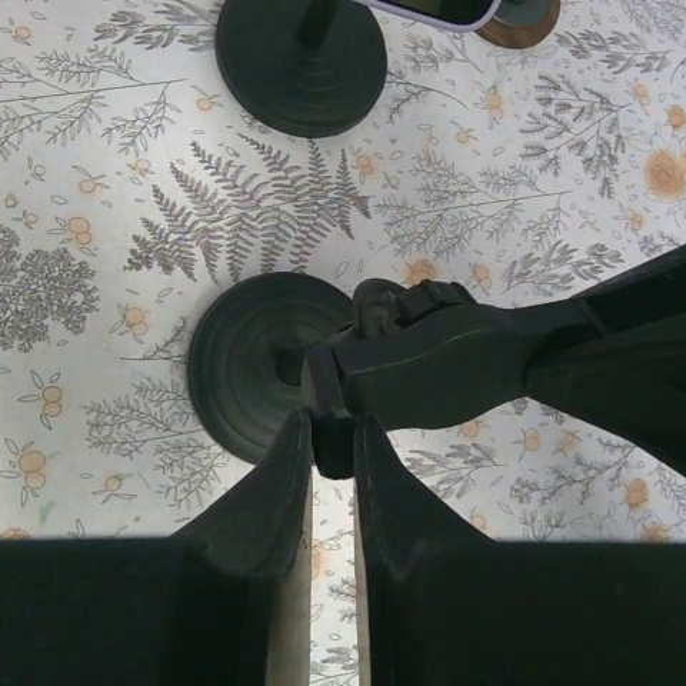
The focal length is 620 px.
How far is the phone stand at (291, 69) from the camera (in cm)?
40.3
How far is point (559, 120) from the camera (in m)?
0.458
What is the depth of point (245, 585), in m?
0.046
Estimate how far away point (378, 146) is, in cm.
41.0
